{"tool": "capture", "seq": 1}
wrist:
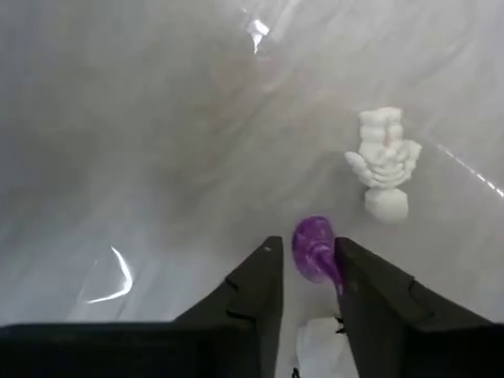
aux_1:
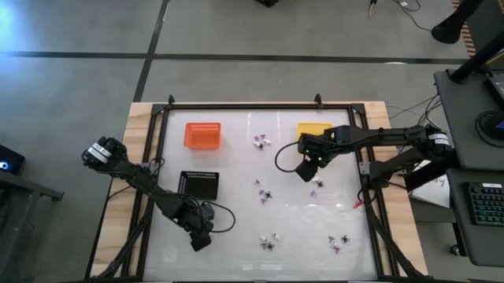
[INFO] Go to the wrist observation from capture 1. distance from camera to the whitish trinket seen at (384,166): 10 cm
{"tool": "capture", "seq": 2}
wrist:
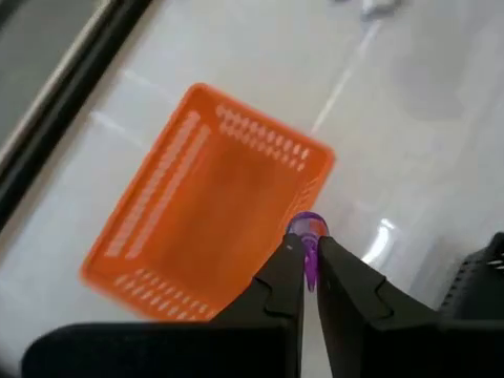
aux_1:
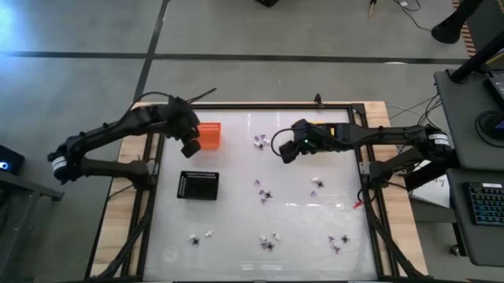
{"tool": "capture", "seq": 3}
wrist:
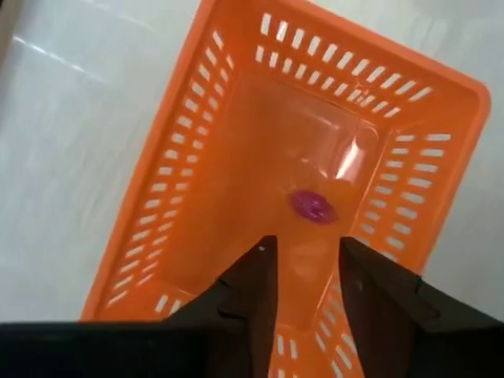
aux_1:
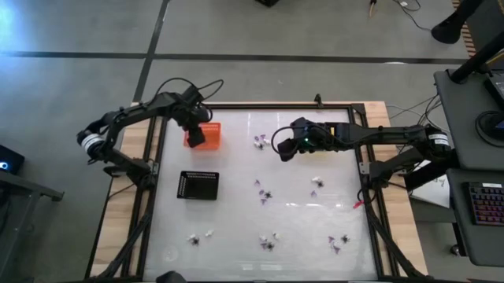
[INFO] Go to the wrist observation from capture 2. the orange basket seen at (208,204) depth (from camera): 28 cm
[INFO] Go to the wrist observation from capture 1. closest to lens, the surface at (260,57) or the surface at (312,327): the surface at (260,57)
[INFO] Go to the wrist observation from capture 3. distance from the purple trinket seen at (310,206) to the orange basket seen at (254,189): 3 cm
